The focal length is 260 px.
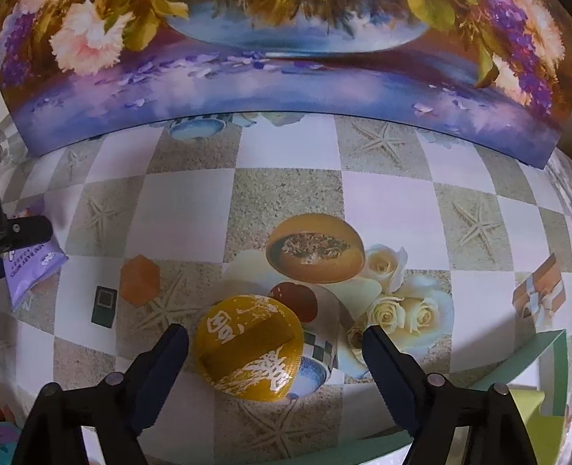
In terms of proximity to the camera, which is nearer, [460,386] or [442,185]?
[460,386]

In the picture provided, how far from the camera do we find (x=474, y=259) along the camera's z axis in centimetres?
13.1

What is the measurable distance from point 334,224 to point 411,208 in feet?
0.172

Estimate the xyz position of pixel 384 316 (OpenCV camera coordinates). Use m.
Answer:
(0.053, 0.043, 0.121)

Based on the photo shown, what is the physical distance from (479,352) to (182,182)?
219mm

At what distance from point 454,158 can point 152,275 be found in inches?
8.94

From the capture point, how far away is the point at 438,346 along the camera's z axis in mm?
114

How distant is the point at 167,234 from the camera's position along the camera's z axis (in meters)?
0.140

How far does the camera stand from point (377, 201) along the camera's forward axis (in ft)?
0.480

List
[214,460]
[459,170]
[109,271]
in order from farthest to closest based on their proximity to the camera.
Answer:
1. [459,170]
2. [109,271]
3. [214,460]

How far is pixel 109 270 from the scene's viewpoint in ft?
0.433

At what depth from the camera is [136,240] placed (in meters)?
0.139

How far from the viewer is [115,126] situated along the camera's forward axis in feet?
0.568

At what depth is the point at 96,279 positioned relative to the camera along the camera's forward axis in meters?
0.130

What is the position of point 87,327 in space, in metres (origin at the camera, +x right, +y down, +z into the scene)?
(-0.128, 0.058, 0.118)

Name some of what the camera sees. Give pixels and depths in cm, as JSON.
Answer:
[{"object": "small dark square tag", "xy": [104, 306], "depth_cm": 12.3}, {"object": "round golden packet", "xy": [250, 354], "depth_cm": 10.0}, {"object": "large flower painting", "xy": [269, 60], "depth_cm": 14.2}, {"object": "green-rimmed tray", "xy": [351, 458], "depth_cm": 7.4}]

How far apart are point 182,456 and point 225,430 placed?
0.035m

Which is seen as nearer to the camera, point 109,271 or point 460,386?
point 460,386
